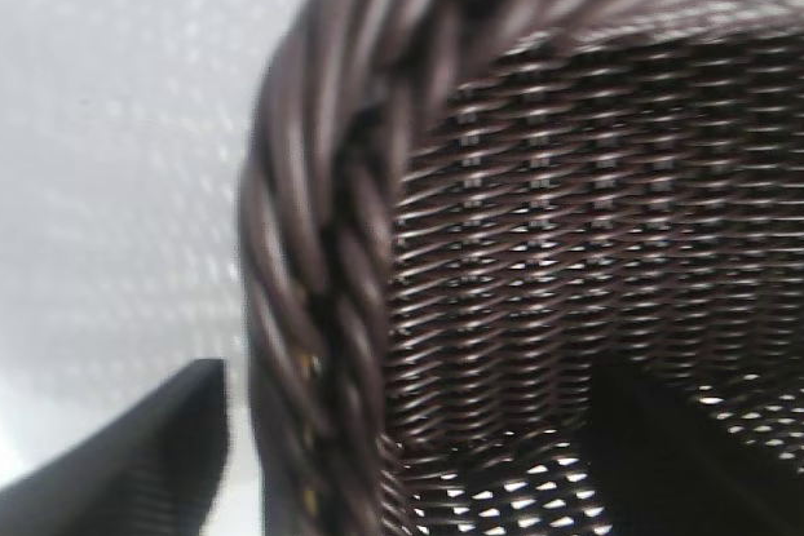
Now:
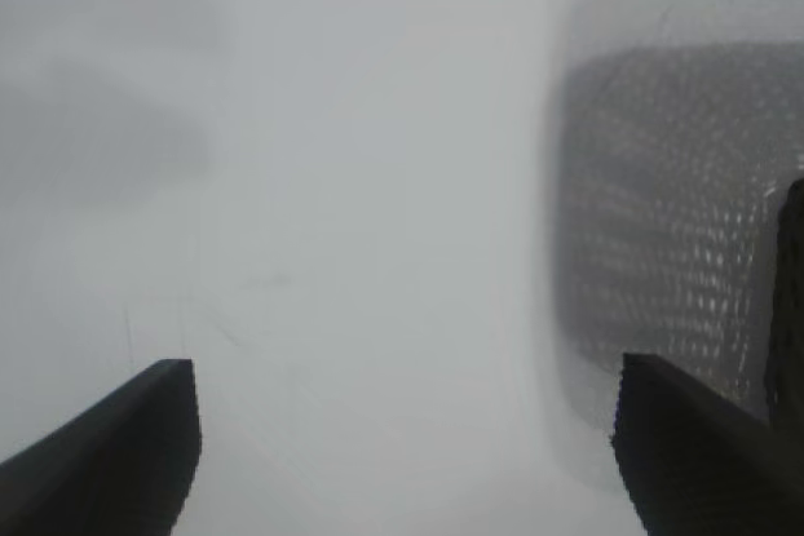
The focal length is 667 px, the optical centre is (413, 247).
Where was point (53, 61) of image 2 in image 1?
out of view
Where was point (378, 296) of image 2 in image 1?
out of view
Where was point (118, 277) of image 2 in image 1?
out of view
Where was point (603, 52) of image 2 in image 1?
out of view
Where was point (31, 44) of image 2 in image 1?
out of view
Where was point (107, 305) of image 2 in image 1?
out of view
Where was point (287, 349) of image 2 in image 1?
out of view
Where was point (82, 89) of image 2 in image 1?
out of view
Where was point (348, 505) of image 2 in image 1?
out of view
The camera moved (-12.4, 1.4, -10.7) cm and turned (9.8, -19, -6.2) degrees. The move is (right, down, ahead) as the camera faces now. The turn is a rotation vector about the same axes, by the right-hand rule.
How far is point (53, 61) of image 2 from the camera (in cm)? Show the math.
In image 1: out of view, so can't triangulate
Depth by eye ≈ 29.3 cm
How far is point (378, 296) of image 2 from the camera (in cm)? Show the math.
In image 1: out of view, so can't triangulate
Depth by eye ≈ 31.1 cm
